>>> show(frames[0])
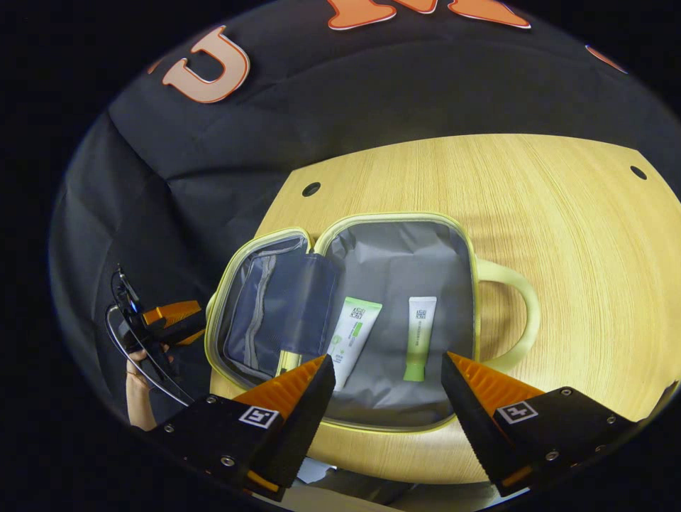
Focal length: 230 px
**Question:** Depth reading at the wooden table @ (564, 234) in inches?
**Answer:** 9.3

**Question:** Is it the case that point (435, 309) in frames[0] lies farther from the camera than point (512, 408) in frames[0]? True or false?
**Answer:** true

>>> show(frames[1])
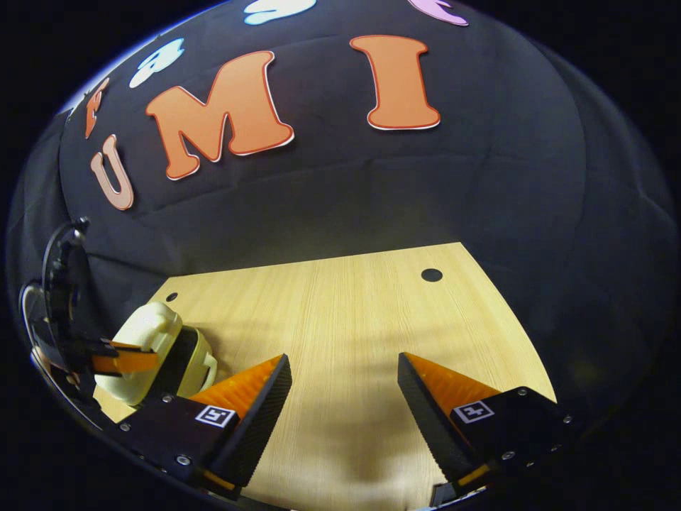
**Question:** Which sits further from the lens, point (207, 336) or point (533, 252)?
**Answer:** point (533, 252)

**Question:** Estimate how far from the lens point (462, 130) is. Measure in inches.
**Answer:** 16.2

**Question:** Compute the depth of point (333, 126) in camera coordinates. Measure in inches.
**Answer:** 16.5

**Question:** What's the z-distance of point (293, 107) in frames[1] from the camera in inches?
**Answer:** 15.0

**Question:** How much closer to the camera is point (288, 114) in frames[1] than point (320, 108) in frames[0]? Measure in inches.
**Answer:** 2.4

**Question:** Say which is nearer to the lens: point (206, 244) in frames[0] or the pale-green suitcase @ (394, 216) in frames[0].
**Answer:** pale-green suitcase @ (394, 216) in frames[0]

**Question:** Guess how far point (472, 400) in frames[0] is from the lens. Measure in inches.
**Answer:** 2.9

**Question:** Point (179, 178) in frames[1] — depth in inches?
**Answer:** 18.4

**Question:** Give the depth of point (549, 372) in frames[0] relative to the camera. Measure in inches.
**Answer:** 6.3

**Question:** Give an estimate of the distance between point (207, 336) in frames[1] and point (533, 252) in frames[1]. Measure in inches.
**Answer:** 39.0

